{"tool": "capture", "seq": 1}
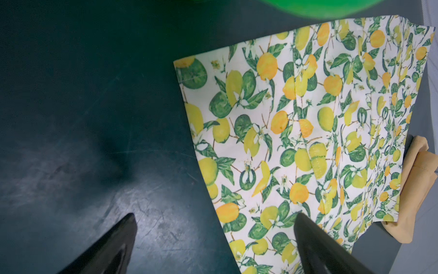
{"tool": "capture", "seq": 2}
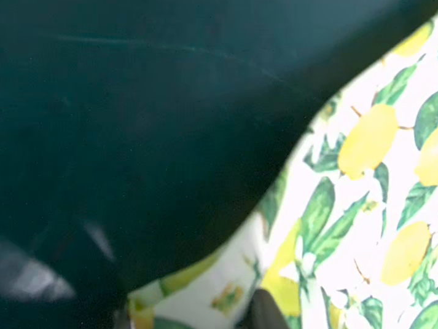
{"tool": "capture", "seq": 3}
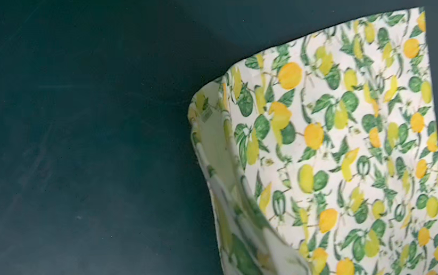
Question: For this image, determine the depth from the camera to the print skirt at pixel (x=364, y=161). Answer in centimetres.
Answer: 32.0

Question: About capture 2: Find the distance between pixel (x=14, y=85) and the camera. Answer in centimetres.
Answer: 7.0

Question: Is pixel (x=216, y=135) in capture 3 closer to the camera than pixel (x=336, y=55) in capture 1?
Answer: No.

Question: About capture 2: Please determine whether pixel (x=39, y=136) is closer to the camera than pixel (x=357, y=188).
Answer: Yes.

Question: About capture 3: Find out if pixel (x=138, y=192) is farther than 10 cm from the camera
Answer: Yes.

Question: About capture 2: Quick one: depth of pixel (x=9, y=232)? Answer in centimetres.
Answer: 8.0

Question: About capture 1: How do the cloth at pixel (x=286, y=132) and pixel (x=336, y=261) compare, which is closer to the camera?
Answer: pixel (x=336, y=261)

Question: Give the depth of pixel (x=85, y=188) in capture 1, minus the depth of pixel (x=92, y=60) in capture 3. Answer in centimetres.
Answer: -13.1

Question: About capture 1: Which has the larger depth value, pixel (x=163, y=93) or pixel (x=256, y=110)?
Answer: pixel (x=256, y=110)

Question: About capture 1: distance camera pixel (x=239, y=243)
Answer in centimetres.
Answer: 17.6

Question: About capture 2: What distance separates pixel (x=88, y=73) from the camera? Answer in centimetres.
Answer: 7.6

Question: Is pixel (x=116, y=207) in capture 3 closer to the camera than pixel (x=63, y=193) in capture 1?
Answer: No.

